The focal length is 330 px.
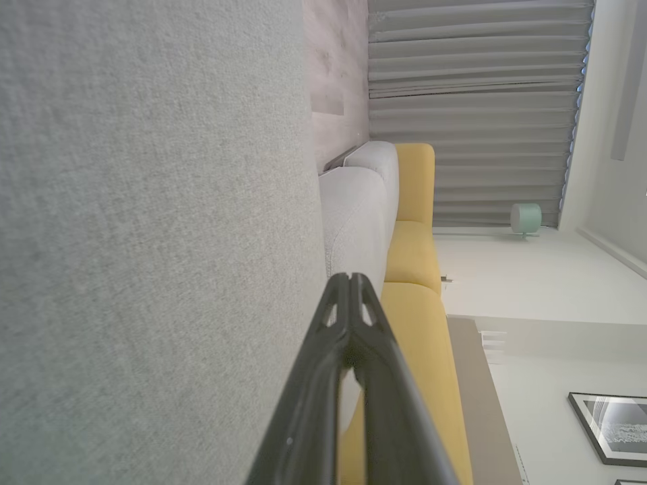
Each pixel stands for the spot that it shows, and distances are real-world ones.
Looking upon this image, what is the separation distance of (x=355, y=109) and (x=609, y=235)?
263.8 centimetres

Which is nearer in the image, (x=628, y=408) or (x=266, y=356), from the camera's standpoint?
(x=266, y=356)

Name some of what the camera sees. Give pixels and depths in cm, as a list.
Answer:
- mustard-yellow upholstered sofa [414, 256]: 205.6 cm

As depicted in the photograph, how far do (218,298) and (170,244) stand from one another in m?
0.04

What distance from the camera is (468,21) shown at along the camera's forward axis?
9.966 feet

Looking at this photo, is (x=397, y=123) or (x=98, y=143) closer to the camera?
(x=98, y=143)

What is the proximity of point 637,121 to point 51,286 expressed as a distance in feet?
12.59

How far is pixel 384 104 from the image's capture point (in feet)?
11.29

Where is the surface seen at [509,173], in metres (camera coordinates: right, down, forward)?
(1.962, -0.732, 3.356)

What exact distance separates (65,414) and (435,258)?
213.5 cm

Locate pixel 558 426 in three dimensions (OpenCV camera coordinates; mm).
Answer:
(1136, 894, 1449)

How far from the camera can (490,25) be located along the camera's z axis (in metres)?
3.00

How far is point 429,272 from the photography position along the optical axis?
6.040 ft

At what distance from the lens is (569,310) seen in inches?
75.53

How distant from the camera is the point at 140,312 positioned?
0.13 metres

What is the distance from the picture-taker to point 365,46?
3.15 m

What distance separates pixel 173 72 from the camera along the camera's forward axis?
15.1 cm

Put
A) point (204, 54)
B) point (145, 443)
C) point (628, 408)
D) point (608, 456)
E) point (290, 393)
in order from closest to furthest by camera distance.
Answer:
point (290, 393)
point (145, 443)
point (204, 54)
point (608, 456)
point (628, 408)
